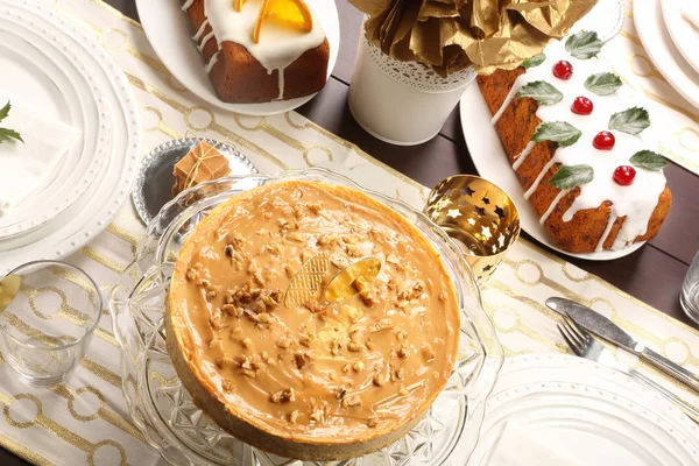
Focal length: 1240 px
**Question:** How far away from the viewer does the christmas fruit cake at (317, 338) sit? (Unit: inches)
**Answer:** 39.4 in.

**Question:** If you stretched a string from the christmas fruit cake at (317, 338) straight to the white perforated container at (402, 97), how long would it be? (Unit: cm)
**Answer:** 31.3 cm.

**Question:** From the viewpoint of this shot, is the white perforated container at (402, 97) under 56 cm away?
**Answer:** No.

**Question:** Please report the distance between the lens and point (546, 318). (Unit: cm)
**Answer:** 120.0 cm.

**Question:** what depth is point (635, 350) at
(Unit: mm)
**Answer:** 1187 mm.

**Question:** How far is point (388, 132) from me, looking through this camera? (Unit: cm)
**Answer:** 125.9 cm.

